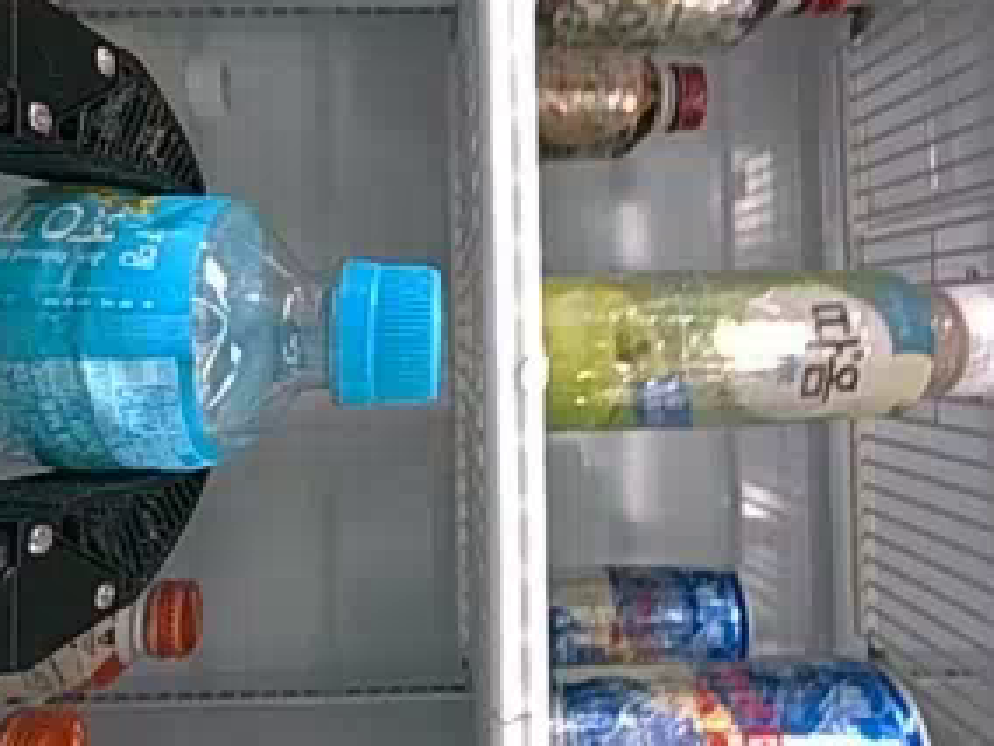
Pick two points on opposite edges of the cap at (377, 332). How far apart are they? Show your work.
Physical size: about 2.4 cm
Edge pixels: (330, 332), (442, 332)
Apparent size = 442 - 330 = 112 px
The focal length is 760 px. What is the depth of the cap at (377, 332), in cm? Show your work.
Distance = focal length * physical size / apparent size = 760 * 2.4 / 112 = 16.3 cm
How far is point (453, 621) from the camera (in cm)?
53.8
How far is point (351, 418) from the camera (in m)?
0.541
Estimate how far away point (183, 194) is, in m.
0.178
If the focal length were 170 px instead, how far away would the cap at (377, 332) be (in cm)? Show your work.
Distance = focal length * physical size / apparent size = 170 * 2.4 / 112 = 3.6 cm
